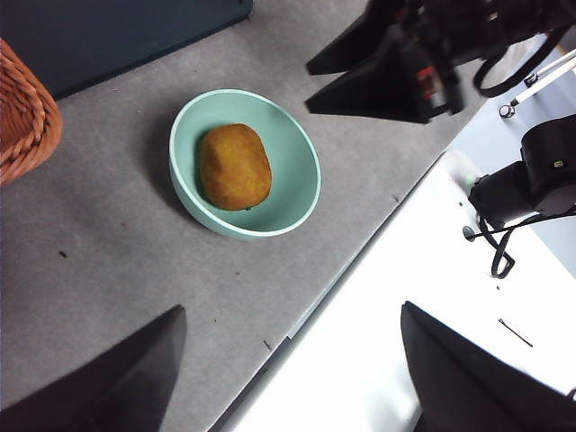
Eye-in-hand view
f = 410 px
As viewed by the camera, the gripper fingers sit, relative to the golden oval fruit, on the right.
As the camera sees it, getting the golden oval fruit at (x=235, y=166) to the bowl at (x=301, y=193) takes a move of 0.05 m to the right, 0.02 m down and 0.03 m forward.
